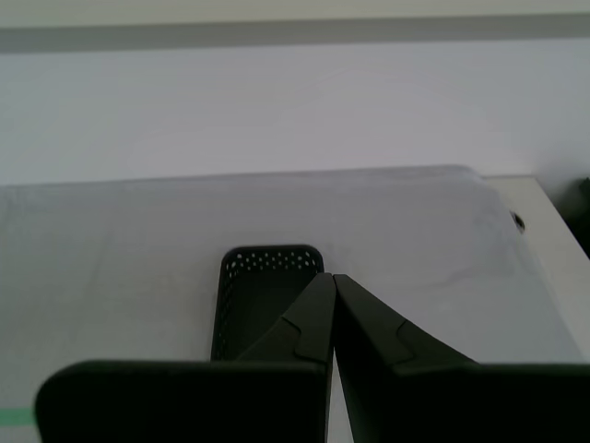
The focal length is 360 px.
[request] Checking: how far is the spot at (62,287) from my camera right now, in cm?
[reply] 51.1 cm
[request] Checking: how far is the spot at (392,196) from my camera right now, in cm?
[reply] 61.3 cm
[request] Checking: how far is the spot at (224,334) from my camera right now, in cm?
[reply] 44.9 cm
[request] Checking: how far is the spot at (558,131) from my camera right now, in cm?
[reply] 58.9 cm
[request] Checking: how far is the spot at (485,82) from my camera right now, in cm?
[reply] 51.3 cm
